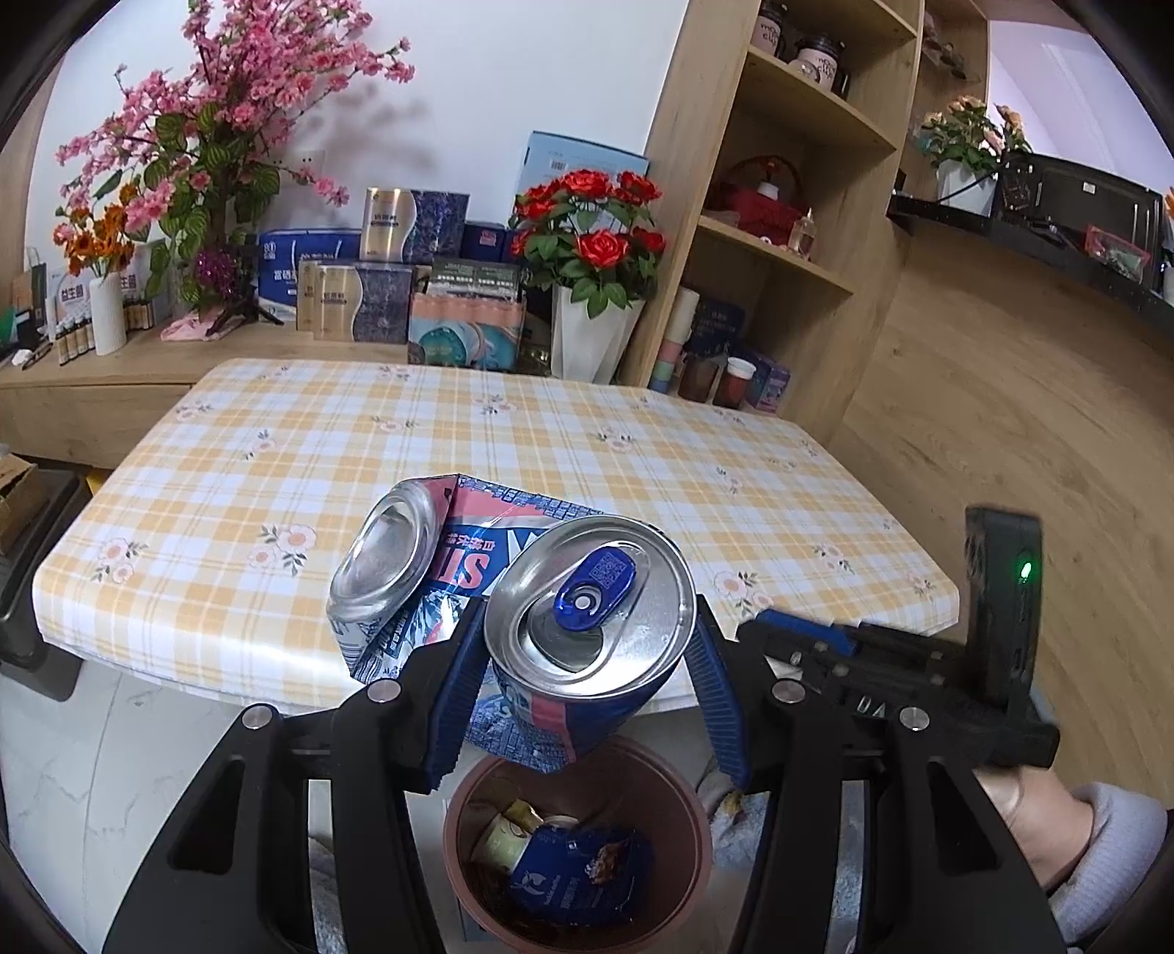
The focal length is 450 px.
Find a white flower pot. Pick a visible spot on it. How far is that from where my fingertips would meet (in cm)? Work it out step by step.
Where the fingertips would meet: at (583, 605), depth ≈ 13.1 cm
White flower pot: at (588, 346), depth ≈ 79.7 cm
Forward = object depth - fingertip depth = 79.7 - 13.1 = 66.6 cm
Right of the fingertips ≈ 0.9 cm
Down from the fingertips ≈ -29.4 cm
Straight-line distance = √(forward² + right² + down²) = √(66.6² + 0.9² + (-29.4)²) = 72.8 cm
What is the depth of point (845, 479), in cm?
77.0
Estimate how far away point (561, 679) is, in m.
0.098
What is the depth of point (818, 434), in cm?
98.4
